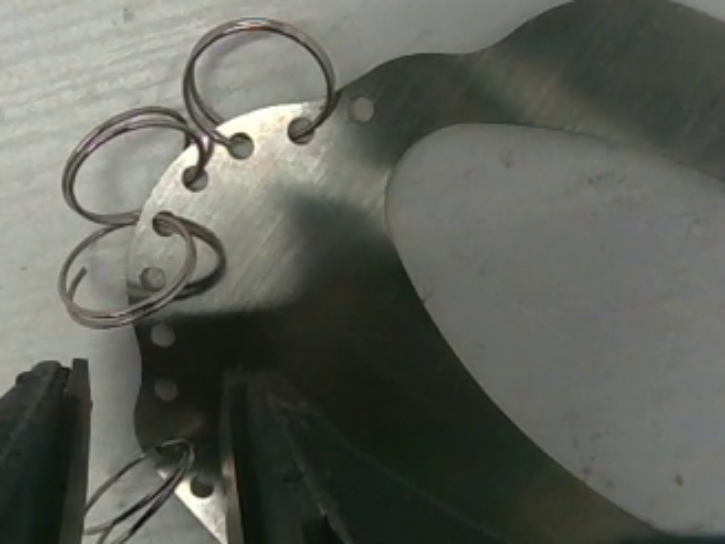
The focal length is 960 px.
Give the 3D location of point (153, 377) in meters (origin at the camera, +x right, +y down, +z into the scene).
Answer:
(-0.036, 0.018, 0.161)

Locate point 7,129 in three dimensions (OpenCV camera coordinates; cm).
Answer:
(-5.9, -2.4, 15.3)

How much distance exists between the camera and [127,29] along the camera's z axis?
151mm

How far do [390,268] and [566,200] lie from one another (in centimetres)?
2.9

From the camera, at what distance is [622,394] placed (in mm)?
165

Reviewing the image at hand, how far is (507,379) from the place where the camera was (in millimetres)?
164

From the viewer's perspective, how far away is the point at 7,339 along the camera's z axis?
6.30 inches

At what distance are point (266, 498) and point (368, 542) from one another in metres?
0.029

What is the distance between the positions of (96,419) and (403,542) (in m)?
0.096

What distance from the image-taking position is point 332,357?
0.161m

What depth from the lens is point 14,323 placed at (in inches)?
6.28

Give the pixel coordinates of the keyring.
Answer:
(328, 67)

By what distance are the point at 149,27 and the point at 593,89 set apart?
70 millimetres

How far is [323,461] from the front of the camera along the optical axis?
10.2 centimetres

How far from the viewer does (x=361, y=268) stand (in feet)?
0.521
